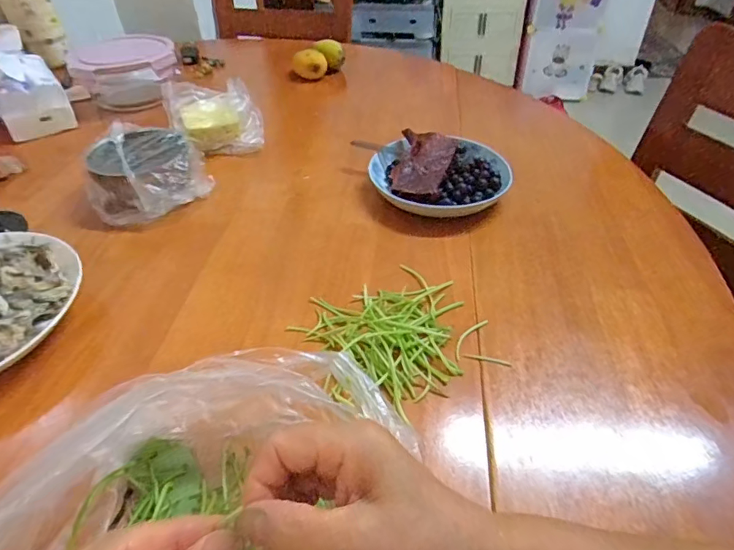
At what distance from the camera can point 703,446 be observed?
13.37 inches

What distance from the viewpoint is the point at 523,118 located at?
2.442ft

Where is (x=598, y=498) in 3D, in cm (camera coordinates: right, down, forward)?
(16.0, 15.4, 32.2)

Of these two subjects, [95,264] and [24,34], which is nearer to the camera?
[95,264]

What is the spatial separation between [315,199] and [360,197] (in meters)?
0.06

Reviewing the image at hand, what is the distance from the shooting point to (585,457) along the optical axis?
0.34 m

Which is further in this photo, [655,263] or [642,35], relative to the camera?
[642,35]

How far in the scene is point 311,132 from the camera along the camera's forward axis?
768 millimetres

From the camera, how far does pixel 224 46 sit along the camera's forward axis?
1.36 m

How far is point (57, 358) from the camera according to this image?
0.42 metres

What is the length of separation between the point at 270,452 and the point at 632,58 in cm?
276.2

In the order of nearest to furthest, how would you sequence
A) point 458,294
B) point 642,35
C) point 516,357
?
1. point 516,357
2. point 458,294
3. point 642,35

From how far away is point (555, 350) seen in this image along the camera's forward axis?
412 mm

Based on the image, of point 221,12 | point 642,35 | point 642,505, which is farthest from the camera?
point 642,35

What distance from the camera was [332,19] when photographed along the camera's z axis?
4.459 ft

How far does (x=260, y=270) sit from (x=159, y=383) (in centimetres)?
20.7

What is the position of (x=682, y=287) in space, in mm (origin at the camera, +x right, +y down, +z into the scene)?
(315, 13, 460)

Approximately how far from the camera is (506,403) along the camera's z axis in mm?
378

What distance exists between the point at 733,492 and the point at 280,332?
1.199 feet

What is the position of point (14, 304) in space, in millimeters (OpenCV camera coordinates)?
(-321, 27, 439)

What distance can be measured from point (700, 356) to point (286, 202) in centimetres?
47.0

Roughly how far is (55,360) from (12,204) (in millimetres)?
322

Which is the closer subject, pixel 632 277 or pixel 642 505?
pixel 642 505
